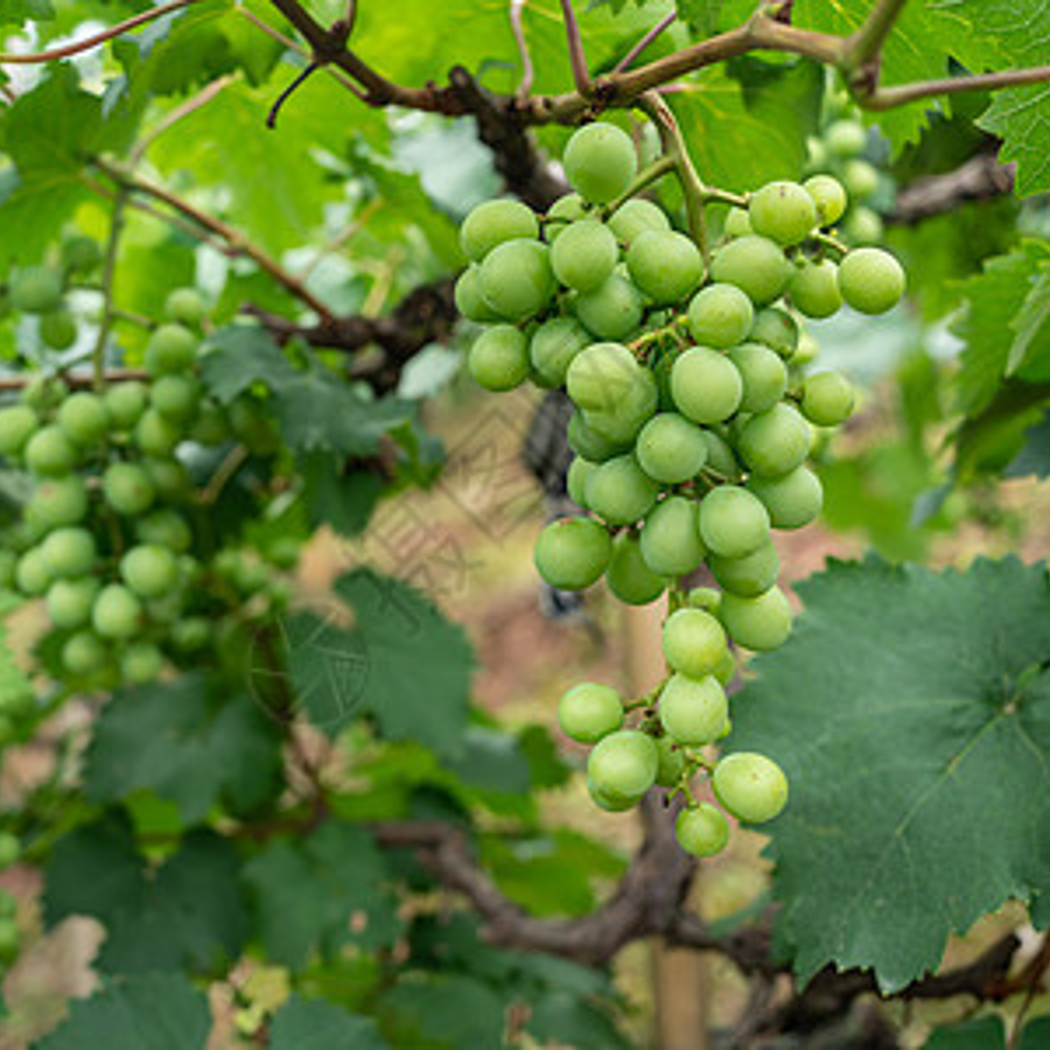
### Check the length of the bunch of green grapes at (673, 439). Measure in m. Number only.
0.152

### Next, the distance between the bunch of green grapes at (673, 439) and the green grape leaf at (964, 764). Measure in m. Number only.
0.168

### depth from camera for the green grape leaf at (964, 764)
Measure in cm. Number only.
43.5

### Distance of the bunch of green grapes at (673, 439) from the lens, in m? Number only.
0.323

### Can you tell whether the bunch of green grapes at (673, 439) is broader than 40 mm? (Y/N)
Y

